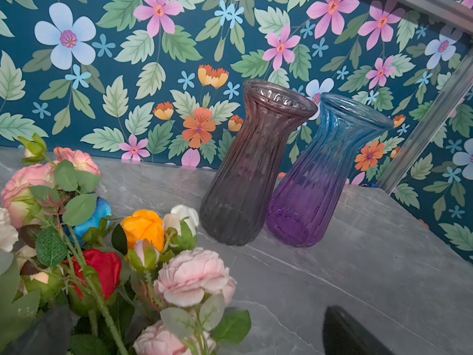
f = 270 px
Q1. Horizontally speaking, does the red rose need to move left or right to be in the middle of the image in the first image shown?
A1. right

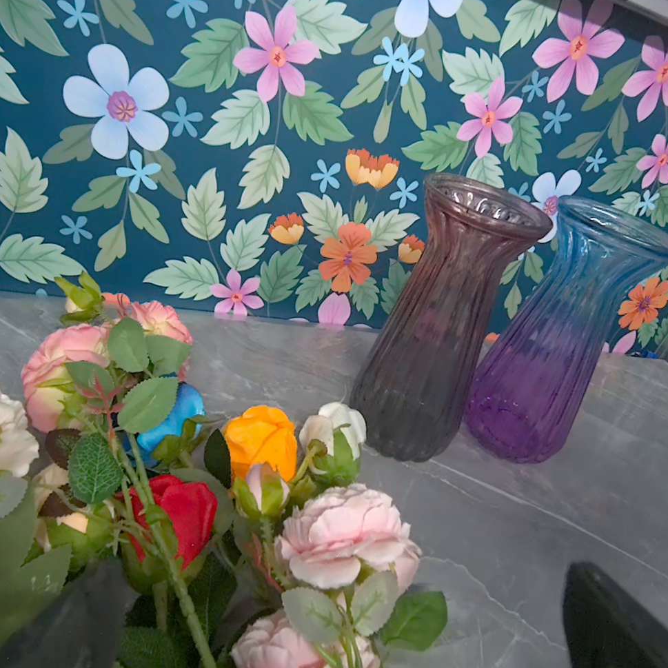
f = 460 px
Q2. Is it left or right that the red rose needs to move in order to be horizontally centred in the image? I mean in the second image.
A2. right

